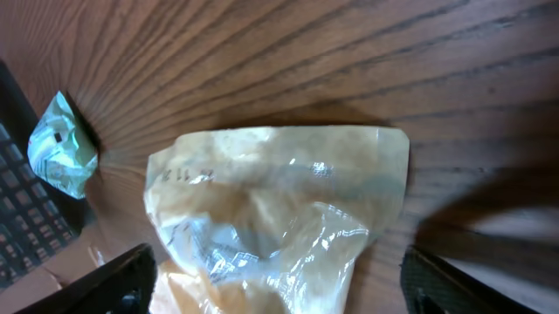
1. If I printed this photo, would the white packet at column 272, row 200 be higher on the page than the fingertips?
Yes.
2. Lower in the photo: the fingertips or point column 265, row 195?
In the photo, the fingertips appear lower than point column 265, row 195.
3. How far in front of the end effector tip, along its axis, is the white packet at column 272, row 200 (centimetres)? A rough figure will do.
2 centimetres in the pointing direction.
